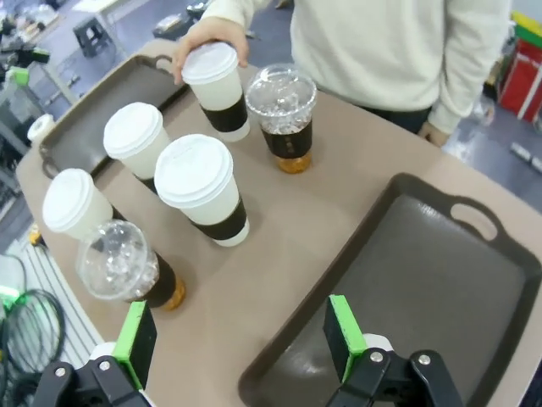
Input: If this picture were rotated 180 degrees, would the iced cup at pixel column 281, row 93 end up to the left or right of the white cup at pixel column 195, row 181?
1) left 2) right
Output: 1
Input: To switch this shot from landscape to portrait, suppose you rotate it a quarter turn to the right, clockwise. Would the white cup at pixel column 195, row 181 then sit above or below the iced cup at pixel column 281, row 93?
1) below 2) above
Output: 2
